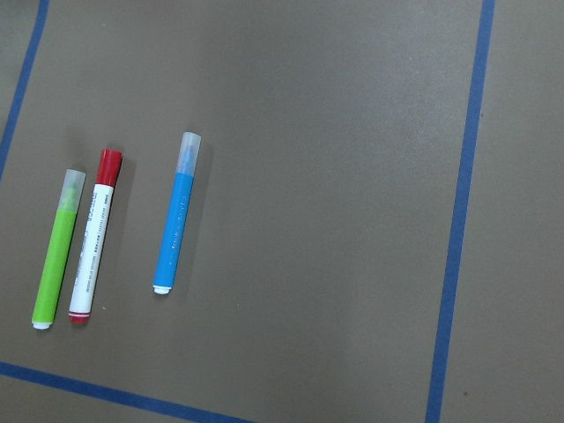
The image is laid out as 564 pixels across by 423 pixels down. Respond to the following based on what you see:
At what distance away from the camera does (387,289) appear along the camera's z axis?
12.38 inches

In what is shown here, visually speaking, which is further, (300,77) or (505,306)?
(300,77)

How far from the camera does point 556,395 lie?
29.1cm

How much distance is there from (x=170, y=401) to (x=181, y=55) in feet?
0.957

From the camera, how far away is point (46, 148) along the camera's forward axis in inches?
14.33

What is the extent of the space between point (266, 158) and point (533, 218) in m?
0.214

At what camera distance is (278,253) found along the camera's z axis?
0.328 metres

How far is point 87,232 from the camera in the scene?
1.098 feet

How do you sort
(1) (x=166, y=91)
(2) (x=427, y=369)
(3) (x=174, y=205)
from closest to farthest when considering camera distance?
(2) (x=427, y=369) → (3) (x=174, y=205) → (1) (x=166, y=91)

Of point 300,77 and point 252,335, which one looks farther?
point 300,77

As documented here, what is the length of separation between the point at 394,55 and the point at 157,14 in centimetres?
21.7

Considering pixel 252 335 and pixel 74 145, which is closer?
pixel 252 335

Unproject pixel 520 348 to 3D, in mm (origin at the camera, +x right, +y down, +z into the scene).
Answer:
(175, 102, 298)

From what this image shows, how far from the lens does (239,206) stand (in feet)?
1.106

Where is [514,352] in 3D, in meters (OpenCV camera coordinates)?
(0.171, 0.105, 0.298)

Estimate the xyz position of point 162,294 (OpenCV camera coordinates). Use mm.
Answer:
(-98, 69, 332)

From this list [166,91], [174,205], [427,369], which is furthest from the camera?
[166,91]

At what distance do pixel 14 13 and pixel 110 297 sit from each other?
0.292 meters

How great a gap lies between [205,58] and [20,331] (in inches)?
11.10

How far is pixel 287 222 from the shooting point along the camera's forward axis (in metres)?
0.331

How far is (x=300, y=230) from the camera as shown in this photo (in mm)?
329

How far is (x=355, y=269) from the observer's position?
1.048 ft

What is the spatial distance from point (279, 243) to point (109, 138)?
0.178 m
